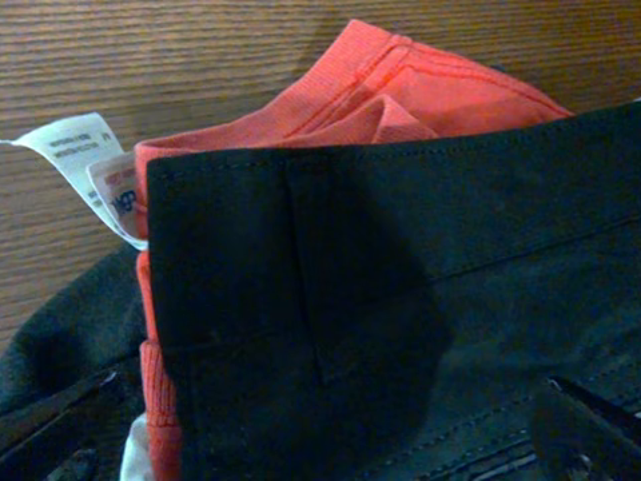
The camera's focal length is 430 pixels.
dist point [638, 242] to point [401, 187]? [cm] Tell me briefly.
The distance is about 8.6 cm.
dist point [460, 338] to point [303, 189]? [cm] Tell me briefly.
The distance is about 6.0 cm.
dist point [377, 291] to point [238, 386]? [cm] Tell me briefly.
The distance is about 4.2 cm.
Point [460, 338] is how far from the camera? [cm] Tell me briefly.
I'd estimate 12.0 cm.
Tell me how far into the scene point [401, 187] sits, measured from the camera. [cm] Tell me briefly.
Close to 12.4 cm.
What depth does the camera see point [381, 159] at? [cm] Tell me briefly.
Roughly 12.3 cm.
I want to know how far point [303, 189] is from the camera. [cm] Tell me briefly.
11.2 cm from the camera.
